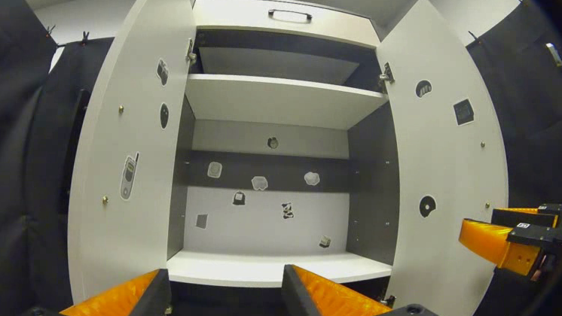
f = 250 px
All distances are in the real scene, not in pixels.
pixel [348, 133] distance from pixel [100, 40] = 127.7 cm.
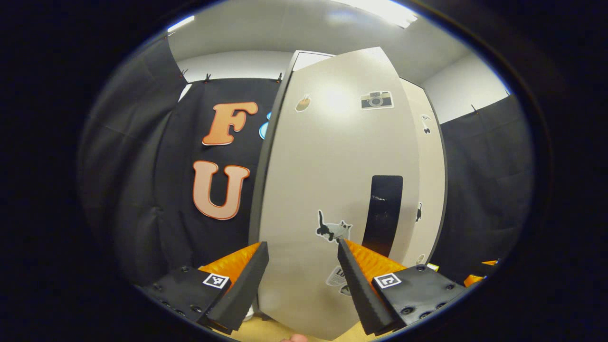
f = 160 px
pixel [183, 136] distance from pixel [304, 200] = 84.6 cm.
